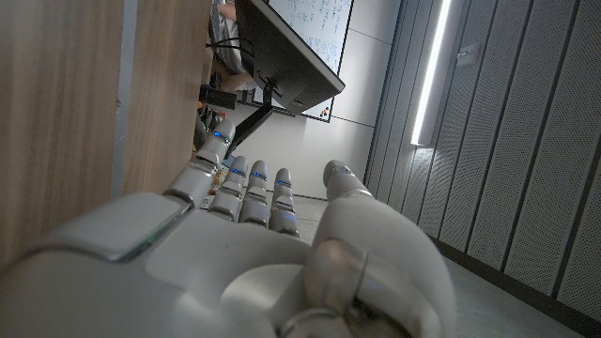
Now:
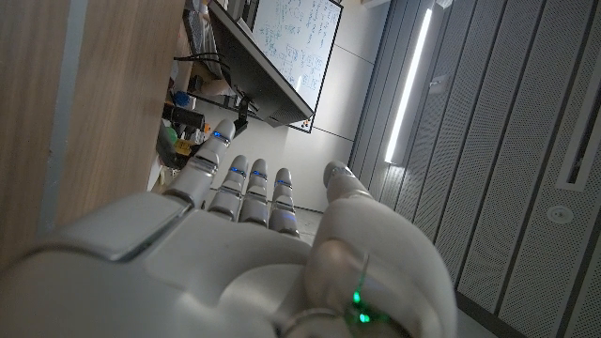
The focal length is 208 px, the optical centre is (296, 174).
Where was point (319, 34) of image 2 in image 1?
[333, 18]
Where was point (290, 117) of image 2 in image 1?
[318, 98]
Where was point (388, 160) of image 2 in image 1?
[414, 141]
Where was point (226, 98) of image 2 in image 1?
[244, 93]
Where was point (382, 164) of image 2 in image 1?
[408, 147]
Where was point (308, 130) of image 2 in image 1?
[327, 120]
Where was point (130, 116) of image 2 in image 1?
[176, 85]
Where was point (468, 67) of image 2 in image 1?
[502, 30]
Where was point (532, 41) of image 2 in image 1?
out of view
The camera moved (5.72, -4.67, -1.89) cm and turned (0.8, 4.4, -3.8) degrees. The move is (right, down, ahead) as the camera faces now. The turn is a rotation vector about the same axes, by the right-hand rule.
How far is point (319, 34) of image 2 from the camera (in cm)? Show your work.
In image 1: (333, 18)
Lens distortion: small, but non-square pixels can throw off triangulation
Depth ~ 197.9 cm
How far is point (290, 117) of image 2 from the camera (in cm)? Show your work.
In image 1: (318, 98)
Lens distortion: small, but non-square pixels can throw off triangulation
Depth ~ 72.7 cm
